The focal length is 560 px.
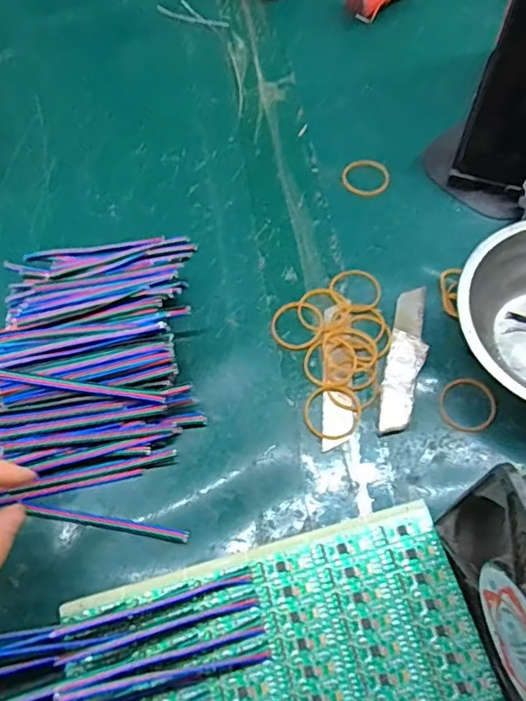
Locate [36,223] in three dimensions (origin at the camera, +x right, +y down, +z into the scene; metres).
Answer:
(-0.169, -0.094, 0.415)

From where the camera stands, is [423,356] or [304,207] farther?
[304,207]

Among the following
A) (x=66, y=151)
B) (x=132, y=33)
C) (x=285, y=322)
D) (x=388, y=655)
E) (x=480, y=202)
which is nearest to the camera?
(x=388, y=655)

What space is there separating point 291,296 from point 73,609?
22.0 centimetres

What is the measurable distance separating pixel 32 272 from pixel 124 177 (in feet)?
0.34

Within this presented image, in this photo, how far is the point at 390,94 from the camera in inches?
18.05

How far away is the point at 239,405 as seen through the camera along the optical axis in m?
0.34

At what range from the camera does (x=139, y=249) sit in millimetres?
388

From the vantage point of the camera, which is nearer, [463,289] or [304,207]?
[463,289]

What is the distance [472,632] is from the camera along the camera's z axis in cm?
26.5

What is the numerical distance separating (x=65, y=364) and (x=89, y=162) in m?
0.20

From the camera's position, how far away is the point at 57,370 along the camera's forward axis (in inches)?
12.40

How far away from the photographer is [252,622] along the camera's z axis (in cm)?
27.5

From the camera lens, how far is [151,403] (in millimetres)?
321

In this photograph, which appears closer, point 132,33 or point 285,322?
point 285,322

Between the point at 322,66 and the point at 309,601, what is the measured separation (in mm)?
414

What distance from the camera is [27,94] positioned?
0.47 metres

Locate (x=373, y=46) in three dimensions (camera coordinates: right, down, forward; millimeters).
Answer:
(96, -265, 485)

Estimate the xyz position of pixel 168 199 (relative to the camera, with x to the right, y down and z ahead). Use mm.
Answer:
(-70, -113, 416)

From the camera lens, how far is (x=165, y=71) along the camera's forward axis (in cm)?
48.3

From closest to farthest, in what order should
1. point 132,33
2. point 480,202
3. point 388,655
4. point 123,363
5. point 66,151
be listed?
1. point 388,655
2. point 123,363
3. point 480,202
4. point 66,151
5. point 132,33

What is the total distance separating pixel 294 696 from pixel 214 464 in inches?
4.75

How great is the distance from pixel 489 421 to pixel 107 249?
10.76 inches
